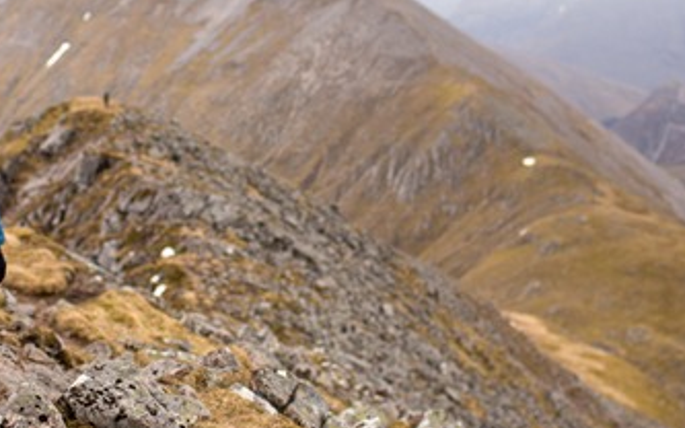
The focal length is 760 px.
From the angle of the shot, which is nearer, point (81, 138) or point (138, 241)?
point (138, 241)

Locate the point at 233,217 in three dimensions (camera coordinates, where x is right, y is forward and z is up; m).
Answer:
(-6.20, 42.90, -0.22)

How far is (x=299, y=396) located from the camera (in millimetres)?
18329

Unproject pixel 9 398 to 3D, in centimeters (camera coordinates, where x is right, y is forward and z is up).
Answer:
(-520, 1142, -292)

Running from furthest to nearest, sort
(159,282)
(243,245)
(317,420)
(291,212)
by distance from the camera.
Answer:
(291,212)
(243,245)
(159,282)
(317,420)

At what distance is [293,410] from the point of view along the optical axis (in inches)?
691

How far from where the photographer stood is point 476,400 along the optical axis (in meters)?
44.3

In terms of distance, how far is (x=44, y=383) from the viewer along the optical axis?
13459 mm

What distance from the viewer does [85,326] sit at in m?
18.8

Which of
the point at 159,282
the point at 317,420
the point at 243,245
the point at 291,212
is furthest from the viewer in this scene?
the point at 291,212

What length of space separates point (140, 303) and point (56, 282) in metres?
2.85

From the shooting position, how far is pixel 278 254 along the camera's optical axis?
42.6 m

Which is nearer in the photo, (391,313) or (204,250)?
(204,250)

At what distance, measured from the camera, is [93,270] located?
2695cm

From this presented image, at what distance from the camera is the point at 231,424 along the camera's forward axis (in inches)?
565

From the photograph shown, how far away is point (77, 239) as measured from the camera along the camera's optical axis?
43010 mm

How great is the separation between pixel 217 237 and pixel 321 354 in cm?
1176

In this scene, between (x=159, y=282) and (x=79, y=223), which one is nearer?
(x=159, y=282)

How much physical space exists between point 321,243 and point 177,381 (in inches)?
1347

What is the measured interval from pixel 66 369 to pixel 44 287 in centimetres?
763

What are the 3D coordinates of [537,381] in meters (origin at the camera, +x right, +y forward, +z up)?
(14.52, 63.86, -12.76)

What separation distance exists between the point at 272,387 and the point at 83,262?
12691mm

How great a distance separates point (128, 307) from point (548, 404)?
43.7 m
